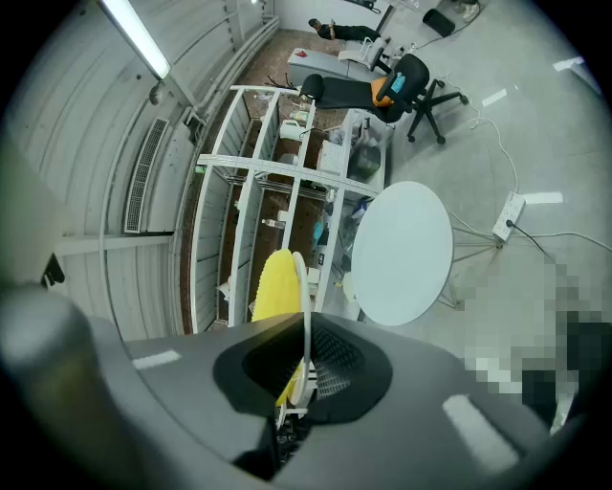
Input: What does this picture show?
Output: A fisheye view from a gripper shows a yellow object by its jaws, a white shelving frame, a round white table and a black office chair in a workshop-like room.
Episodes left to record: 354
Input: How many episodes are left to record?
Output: There are 354 episodes left to record.
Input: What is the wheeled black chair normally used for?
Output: It is normally used for sitting on, often at a desk.
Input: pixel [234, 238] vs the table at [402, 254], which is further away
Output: pixel [234, 238]
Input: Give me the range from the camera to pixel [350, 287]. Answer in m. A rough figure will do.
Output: 1.2
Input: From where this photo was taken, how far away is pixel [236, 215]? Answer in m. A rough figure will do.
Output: 1.3
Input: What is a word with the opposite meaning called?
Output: A word with the opposite meaning is called an antonym.
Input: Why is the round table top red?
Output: It's white, not red.
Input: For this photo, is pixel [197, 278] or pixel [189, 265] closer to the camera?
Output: pixel [197, 278]
